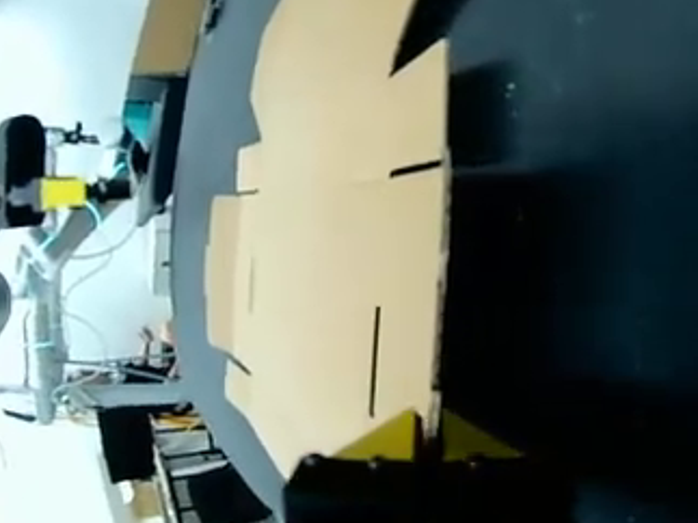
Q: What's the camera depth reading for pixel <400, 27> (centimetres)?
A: 16.4
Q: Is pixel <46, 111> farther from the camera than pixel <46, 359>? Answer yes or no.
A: yes
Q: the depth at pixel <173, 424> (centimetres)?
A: 238.4
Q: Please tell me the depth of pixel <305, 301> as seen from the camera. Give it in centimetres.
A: 22.5
